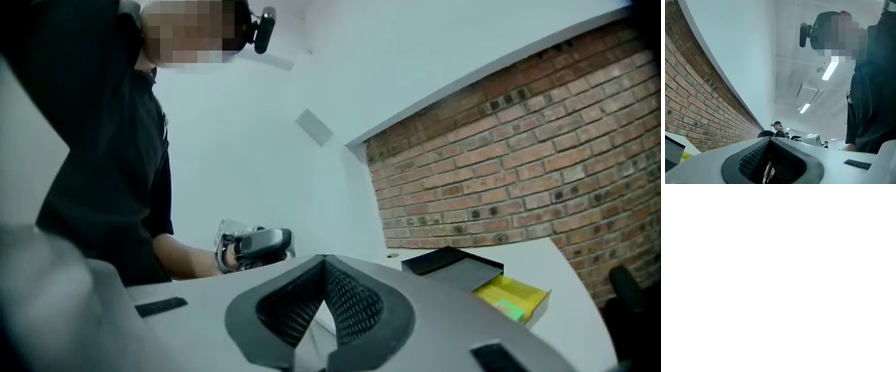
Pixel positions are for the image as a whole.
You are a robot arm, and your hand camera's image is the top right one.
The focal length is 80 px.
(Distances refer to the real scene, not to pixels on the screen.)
Q: Distance of the point at (753, 71) relative to the point at (750, 112)?
A: 86.4 cm
Q: How far away from the viewer does the point at (794, 159) sit?
A: 6.3 cm
Q: Guess how far the point at (753, 71) is from the lens.
A: 126.9 cm
Q: What is the depth value of the point at (750, 112)?
A: 163.0 cm
Q: Is the camera more than 11 cm away from the point at (751, 149)?
A: No
Q: How much distance separates the camera from the point at (725, 39)?
A: 55.8 cm
Q: How far would I have to move to get from the point at (718, 125) to the point at (725, 39) in a straight line?
A: 100.8 cm
Q: Is the point at (718, 125) nearer than 64 cm to the camera or not?
A: No
